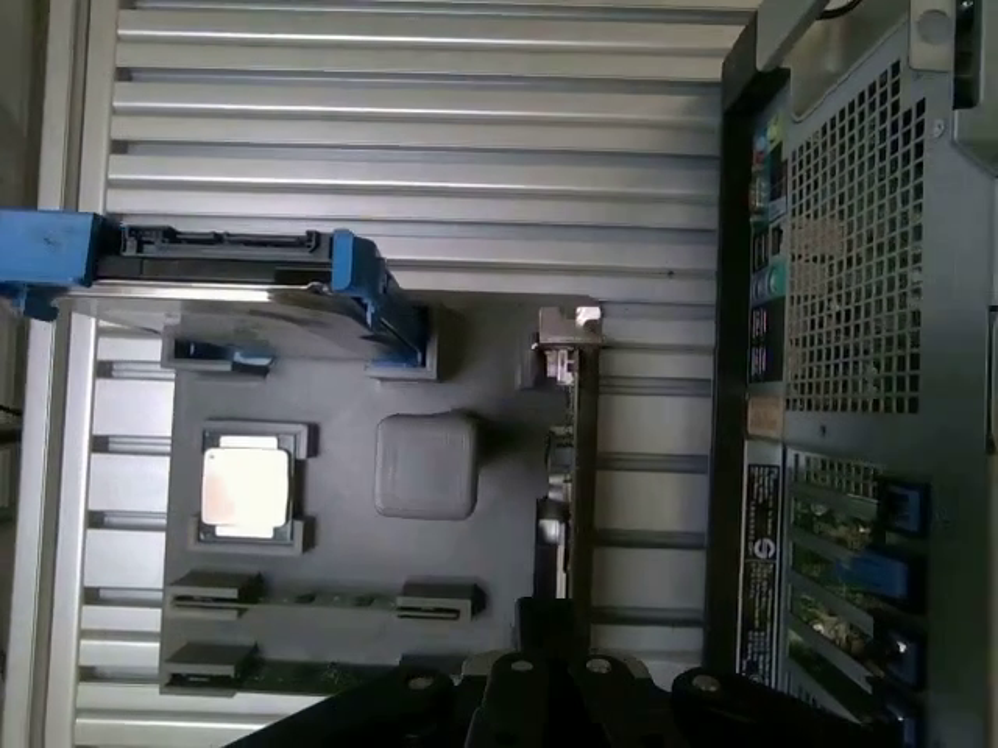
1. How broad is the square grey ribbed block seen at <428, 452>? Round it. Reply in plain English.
The square grey ribbed block seen at <428, 452> is approximately 1 inch in width.
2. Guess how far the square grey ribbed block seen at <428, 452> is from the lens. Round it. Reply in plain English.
The square grey ribbed block seen at <428, 452> is at a depth of 7 inches.
